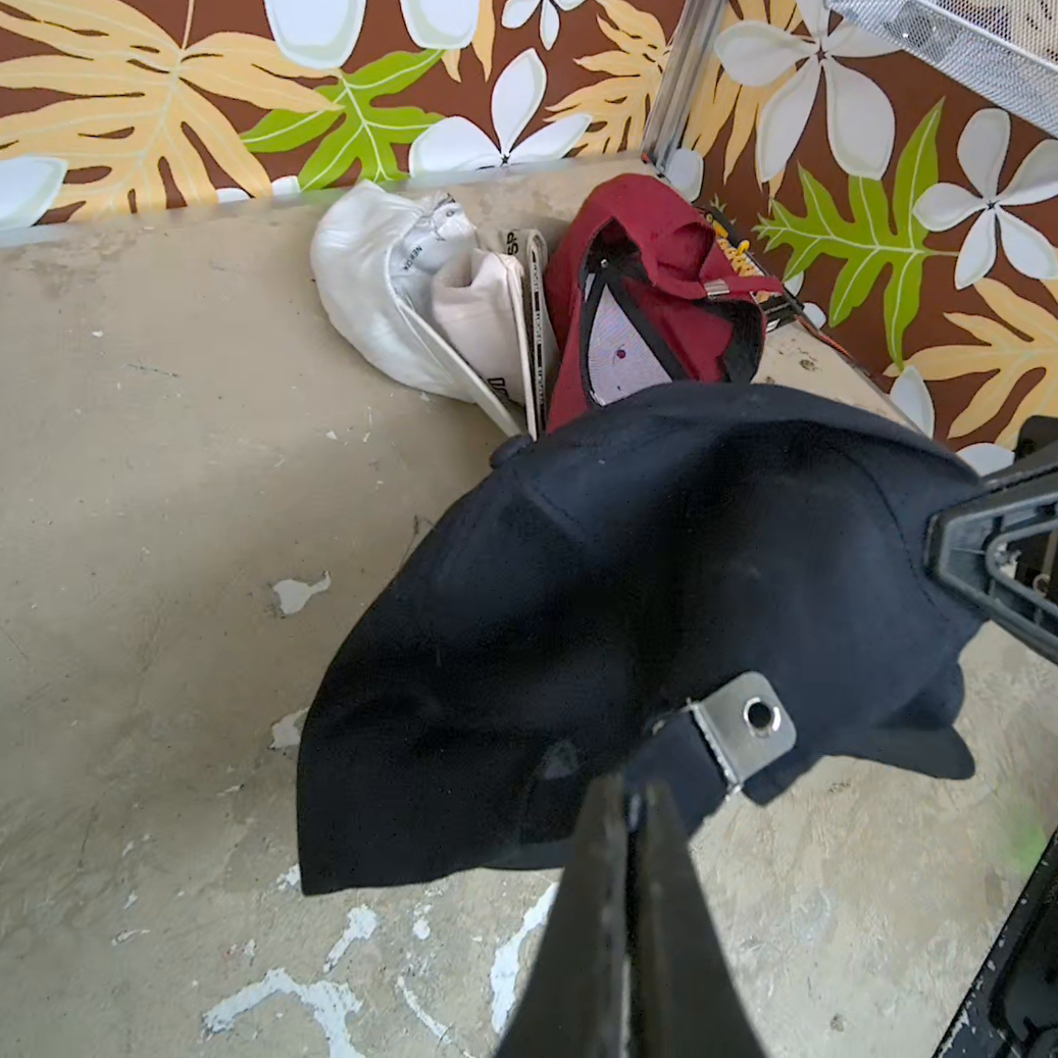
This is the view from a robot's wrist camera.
(1) What does the silver buckle @ <745, 723> measure across? Report lengths in inches.
Solution: 0.7 inches.
(2) Say the depth of the silver buckle @ <745, 723>. Report lengths in inches.
Solution: 5.4 inches.
